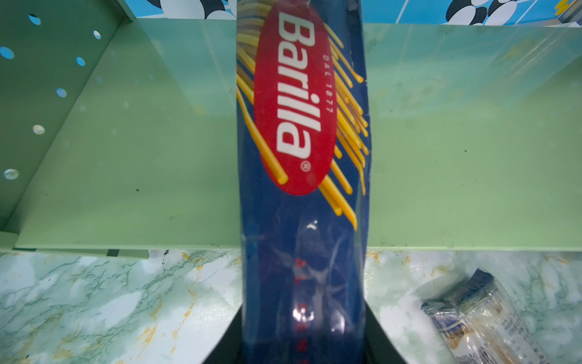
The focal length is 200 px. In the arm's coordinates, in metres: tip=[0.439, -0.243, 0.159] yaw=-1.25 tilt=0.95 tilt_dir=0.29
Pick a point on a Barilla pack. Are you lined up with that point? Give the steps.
Barilla pack: at (302, 92)
Spot straight below the gripper: (298, 286)
Error right in the picture ≈ -0.001 m
Error up in the picture ≈ 0.059 m
Picture right, in the arm's axes = (cos(yaw), sin(yaw)) = (cos(-1.25), sin(-1.25)) = (0.315, -0.949)
Picture up, in the arm's axes = (-sin(yaw), cos(yaw)) = (0.949, 0.315)
Move = error right × picture right + error up × picture up = -0.001 × (0.315, -0.949) + 0.059 × (0.949, 0.315) = (0.056, 0.020) m
Goal = tip + move = (0.439, -0.243) + (0.056, 0.020) = (0.495, -0.223) m
Length of the move = √(0.056² + 0.020²) = 0.059 m
Lined up (within 0.02 m)? 0.059 ≥ 0.02, so no
